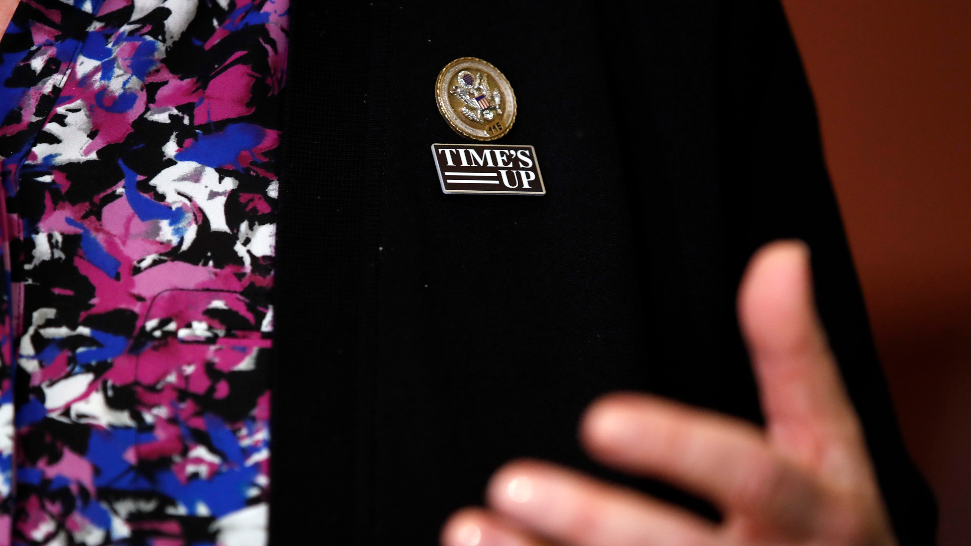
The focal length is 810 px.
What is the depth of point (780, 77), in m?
0.21
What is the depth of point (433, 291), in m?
0.17
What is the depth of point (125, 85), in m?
0.18
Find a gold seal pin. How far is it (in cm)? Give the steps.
Position in the image: (475, 99)
Endpoints: (446, 65), (505, 133)
Span in pixels = sqrt((505 - 446)^2 + (133 - 65)^2) = 90 px
Physical span: about 2.1 cm
Depth = focal length * physical span / span in pixels = 810 * 2.1 / 90 = 18.9 cm
